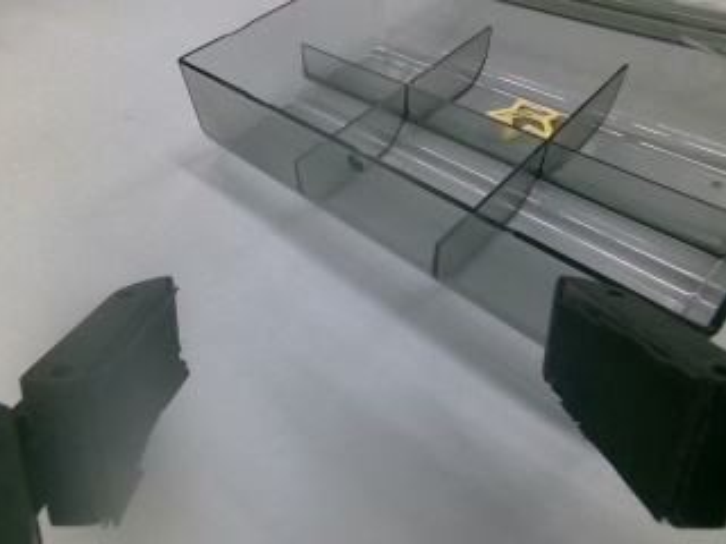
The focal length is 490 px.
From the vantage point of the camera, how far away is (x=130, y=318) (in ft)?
0.24

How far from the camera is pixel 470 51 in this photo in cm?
21.7

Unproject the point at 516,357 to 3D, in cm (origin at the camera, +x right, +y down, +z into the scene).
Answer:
(4.4, 2.5, 14.7)

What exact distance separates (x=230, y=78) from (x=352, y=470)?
6.18 inches

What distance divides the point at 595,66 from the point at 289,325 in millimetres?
160

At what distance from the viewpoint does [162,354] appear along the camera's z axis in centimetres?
8.3

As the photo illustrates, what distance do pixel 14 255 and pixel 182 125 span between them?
0.307 ft

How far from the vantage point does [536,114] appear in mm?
213

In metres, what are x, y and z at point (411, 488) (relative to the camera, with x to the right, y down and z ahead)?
(0.012, 0.054, 0.124)

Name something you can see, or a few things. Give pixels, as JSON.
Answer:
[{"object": "box", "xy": [507, 168]}]

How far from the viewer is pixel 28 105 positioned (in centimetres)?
24.6

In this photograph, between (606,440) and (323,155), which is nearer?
(606,440)

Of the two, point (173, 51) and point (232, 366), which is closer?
point (232, 366)

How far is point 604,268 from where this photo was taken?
0.16 meters

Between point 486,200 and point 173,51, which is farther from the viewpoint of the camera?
point 173,51

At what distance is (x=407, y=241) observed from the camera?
14.9 centimetres

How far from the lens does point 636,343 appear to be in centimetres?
7.6

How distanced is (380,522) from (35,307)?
136 millimetres
